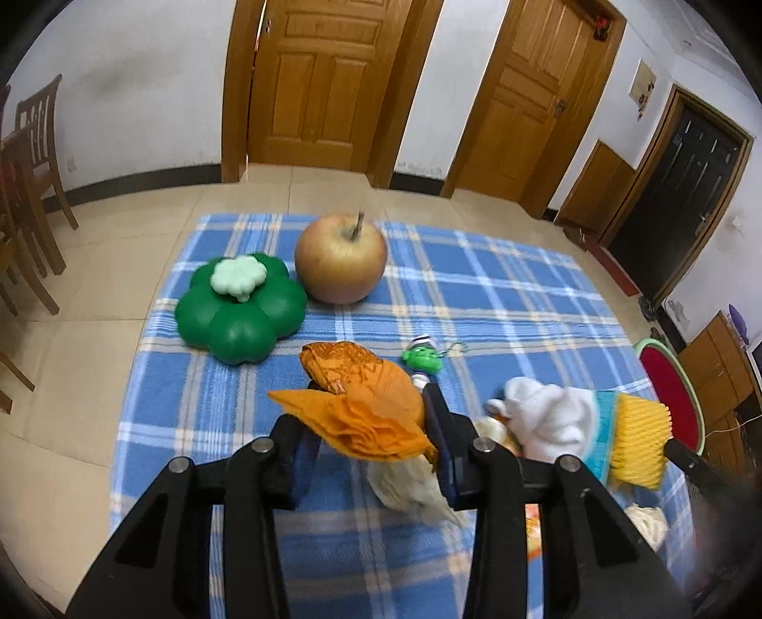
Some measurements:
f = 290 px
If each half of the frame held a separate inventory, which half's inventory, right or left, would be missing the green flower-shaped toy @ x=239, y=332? right
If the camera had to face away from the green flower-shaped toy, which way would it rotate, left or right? right
